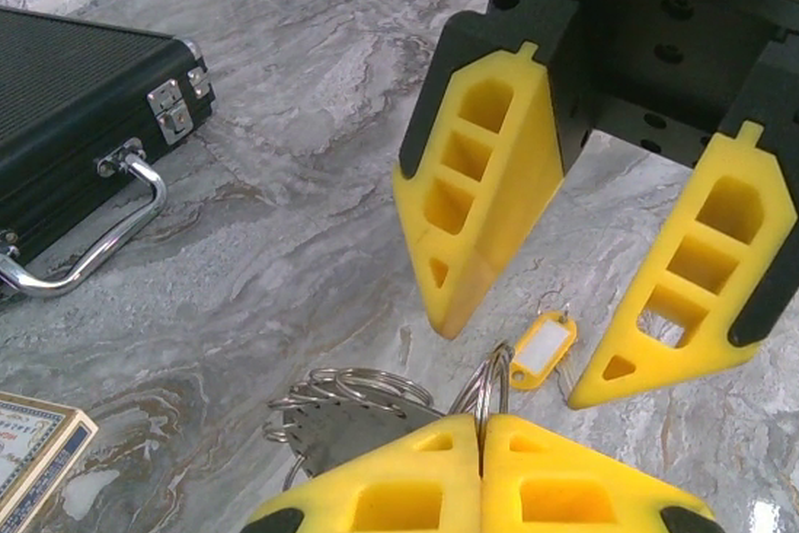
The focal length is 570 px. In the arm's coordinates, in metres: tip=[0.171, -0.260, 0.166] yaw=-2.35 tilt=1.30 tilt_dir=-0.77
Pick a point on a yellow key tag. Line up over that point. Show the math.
Yellow key tag: at (539, 351)
Going straight down, the gripper lands: below the image
Gap right in the image ≈ 0.028 m
Gap up in the image ≈ 0.129 m
Image right, in the arm's axes = (cos(yaw), sin(yaw)) = (cos(-2.35), sin(-2.35)) = (-0.703, -0.711)
Image up, in the arm's axes = (-sin(yaw), cos(yaw)) = (0.711, -0.703)
Move = gap right × image right + gap up × image up = 0.028 × (-0.703, -0.711) + 0.129 × (0.711, -0.703) = (0.072, -0.111) m
Target = tip + move = (0.171, -0.260) + (0.072, -0.111) = (0.243, -0.371) m
Distance to move = √(0.072² + (-0.111)²) = 0.132 m
Lined up already (within 0.02 m)? 0.132 ≥ 0.02, so no
